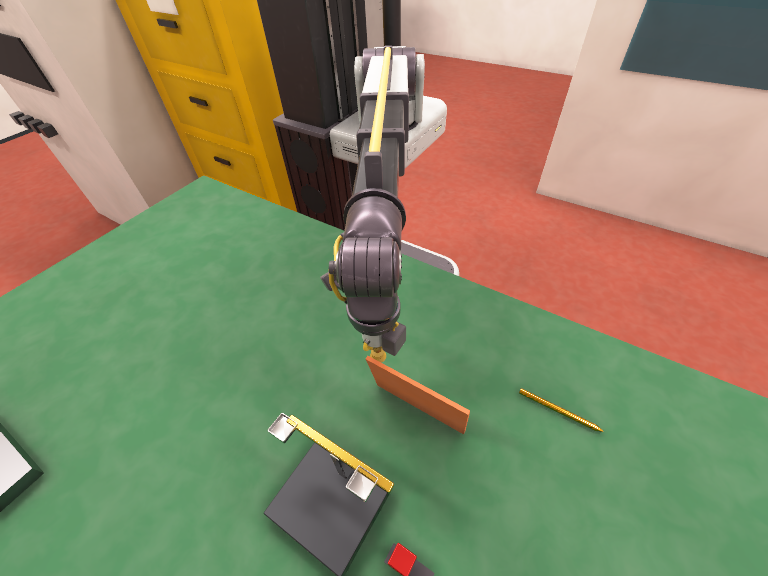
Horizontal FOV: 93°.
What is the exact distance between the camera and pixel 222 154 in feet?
5.62

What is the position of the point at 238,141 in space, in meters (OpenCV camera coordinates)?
(-0.629, -0.633, 1.589)

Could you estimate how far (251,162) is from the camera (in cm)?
163.1

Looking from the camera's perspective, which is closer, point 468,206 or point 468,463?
point 468,463

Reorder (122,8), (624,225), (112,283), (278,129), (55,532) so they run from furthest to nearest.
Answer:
(624,225) → (122,8) → (278,129) → (112,283) → (55,532)

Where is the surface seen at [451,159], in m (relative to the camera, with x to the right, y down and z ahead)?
(0.494, -0.941, 2.695)

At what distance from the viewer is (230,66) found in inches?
52.02

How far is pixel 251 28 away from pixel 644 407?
5.140ft

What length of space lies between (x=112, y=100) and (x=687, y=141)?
2.63m

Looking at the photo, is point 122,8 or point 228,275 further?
point 122,8

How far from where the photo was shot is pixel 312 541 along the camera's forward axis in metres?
0.47

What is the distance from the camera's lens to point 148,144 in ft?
5.69

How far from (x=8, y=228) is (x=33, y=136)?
1458 millimetres

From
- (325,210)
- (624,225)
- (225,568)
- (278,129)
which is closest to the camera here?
(225,568)

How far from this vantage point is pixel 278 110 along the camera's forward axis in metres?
1.51

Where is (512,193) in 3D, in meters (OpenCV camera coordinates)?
(0.833, -0.613, 2.385)

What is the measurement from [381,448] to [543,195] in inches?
87.72

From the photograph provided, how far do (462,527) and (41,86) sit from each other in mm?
2212

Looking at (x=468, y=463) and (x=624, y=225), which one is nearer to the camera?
(x=468, y=463)

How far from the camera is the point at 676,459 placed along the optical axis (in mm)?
541

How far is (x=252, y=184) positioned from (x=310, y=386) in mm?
1378

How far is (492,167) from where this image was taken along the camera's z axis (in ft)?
8.54

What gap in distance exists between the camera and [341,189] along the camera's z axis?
1.23 meters
